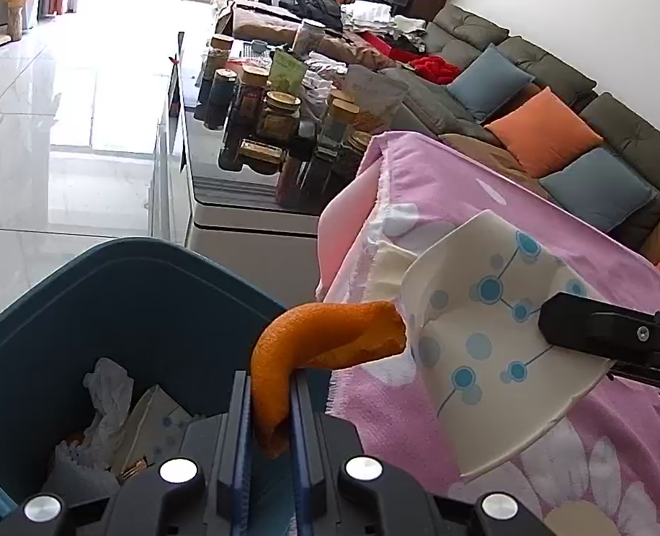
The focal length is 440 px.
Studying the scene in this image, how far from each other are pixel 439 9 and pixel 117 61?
244.5 centimetres

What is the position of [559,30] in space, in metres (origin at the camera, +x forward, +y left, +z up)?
(2.125, -1.427, 1.394)

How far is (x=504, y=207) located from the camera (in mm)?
395

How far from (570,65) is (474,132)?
94.3 cm

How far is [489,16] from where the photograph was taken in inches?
104.48

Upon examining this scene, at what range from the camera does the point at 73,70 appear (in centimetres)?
195.4

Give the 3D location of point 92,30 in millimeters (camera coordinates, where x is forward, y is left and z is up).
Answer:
(2542, 1657, 1747)

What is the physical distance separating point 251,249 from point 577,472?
0.76 meters

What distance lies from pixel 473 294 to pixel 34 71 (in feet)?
8.42

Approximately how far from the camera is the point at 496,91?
204.4 cm

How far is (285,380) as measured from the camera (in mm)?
119

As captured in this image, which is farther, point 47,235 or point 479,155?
point 479,155

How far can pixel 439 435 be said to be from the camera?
0.18m

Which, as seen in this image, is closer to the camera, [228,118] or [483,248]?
[483,248]

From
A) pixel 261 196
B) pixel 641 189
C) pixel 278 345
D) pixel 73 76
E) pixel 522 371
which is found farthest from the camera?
pixel 73 76

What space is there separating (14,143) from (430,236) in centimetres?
171.9

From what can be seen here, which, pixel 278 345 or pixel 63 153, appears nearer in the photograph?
pixel 278 345

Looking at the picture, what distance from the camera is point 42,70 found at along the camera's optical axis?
1.87 meters

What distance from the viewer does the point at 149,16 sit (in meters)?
3.13

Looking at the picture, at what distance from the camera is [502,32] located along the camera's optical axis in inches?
91.67

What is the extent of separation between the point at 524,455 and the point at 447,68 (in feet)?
8.51

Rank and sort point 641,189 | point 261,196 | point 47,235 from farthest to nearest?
point 641,189, point 47,235, point 261,196

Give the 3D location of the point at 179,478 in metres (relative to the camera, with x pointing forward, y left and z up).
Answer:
(0.072, 0.027, -0.039)
